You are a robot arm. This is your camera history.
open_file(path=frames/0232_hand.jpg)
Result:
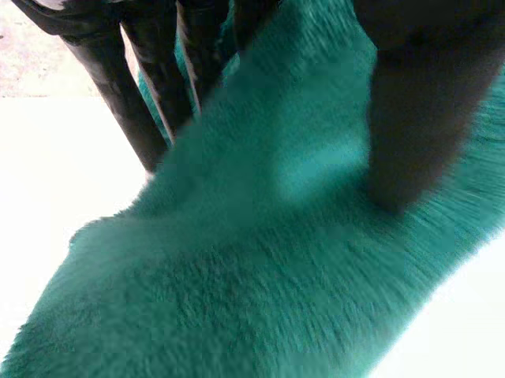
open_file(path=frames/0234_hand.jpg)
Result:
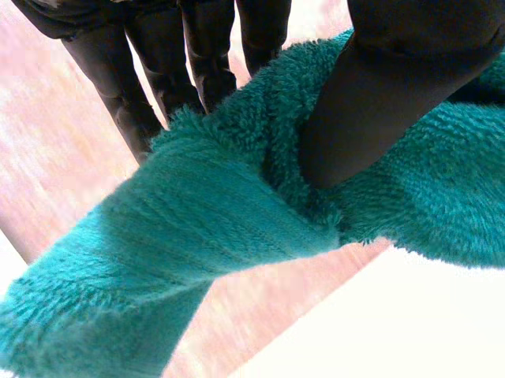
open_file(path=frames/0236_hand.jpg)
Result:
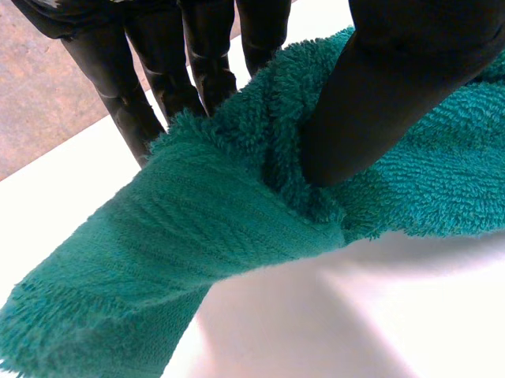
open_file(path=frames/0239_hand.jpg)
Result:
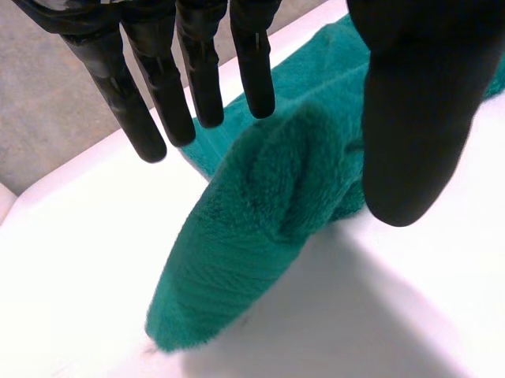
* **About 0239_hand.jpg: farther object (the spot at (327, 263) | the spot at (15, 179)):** the spot at (15, 179)
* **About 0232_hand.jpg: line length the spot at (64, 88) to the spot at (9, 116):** 192 mm
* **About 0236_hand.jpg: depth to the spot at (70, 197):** 396 mm
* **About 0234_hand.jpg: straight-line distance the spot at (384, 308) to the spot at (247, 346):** 308 mm
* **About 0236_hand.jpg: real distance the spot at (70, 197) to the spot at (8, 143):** 331 mm
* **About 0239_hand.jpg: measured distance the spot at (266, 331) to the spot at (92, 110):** 622 mm
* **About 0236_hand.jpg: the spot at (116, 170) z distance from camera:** 401 mm
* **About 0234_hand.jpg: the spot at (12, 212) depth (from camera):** 621 mm
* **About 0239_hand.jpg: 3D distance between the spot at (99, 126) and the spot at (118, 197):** 355 mm
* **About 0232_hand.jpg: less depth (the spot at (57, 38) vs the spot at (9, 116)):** the spot at (9, 116)
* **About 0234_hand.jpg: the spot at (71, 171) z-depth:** 639 mm
